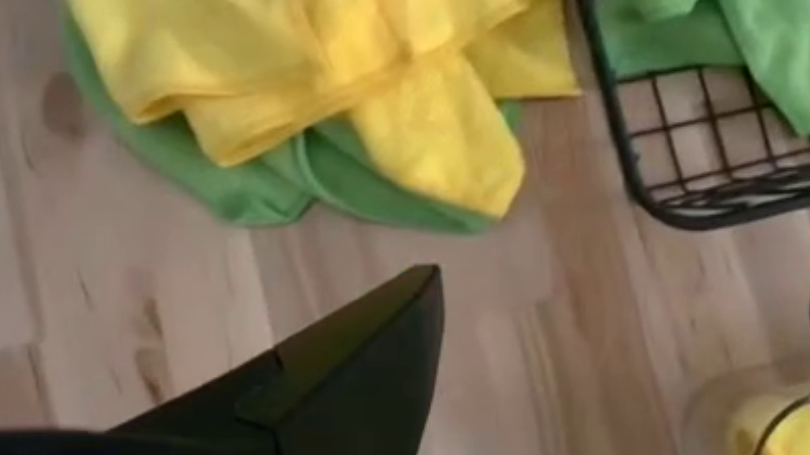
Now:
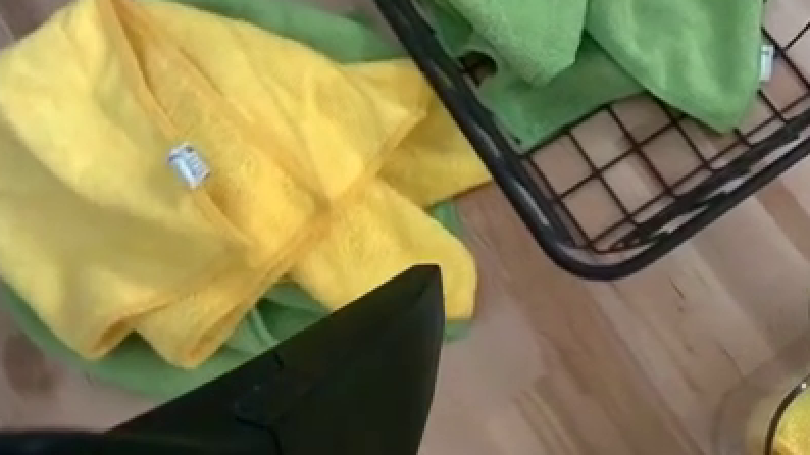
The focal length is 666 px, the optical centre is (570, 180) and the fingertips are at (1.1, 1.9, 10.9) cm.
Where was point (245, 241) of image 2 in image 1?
[323, 63]
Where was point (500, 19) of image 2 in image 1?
out of view
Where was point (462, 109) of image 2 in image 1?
[576, 12]
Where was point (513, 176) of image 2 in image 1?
[618, 94]
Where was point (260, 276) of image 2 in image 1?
[321, 102]
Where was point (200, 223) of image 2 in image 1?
[286, 28]
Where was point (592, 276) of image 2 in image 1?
[661, 218]
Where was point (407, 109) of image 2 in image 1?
out of view
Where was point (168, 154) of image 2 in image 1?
out of view
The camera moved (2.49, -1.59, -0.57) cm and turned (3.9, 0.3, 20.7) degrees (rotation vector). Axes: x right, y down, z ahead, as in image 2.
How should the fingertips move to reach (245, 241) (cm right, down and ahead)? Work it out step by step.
Same point in image 1: (323, 63)
Lens distortion: small
With the camera's turn undone = (323, 63) rotated by (-3.9, -0.3, -20.7) degrees = (303, 203)
Shift in x = 303 - 245 = 58 px
Pixels from centre = 303 - 570 = -267 px
Depth = (focal length × move right - pixels from centre × move ahead) / shift = (666 × 2.49 - (-267) × (-0.57)) / 58 = (1658.34 - 152.19) / 58 = 1506.15 / 58 = 26.0 cm
Right of the camera = (x - centre x) × depth / focal length = (245 - 570) × 26.0 / 666 = -12.7 cm
Down from the camera = (y - centre y) × depth / focal length = (241 - 180) × 26.0 / 666 = 2.4 cm
From the fingertips = (right, down, depth) - fingertips = (-12.7, 2.4, 26.0) - (1.1, 1.9, 10.9) = (-13.8, 0.5, 15.1) cm
Would the fingertips close on that exact spot? no
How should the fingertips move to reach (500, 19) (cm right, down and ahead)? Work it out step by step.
Same point in image 1: out of view, so can't triangulate
Depth ≈ 31.1 cm
Right of the camera = (x - centre x) × depth / focal length = (500 - 570) × 31.1 / 666 = -3.3 cm
Down from the camera = (y - centre y) × depth / focal length = (19 - 180) × 31.1 / 666 = -7.5 cm
From the fingertips = (right, down, depth) - fingertips = (-3.3, -7.5, 31.1) - (1.1, 1.9, 10.9) = (-4.4, -9.4, 20.2) cm
Would the fingertips close on that exact spot? no
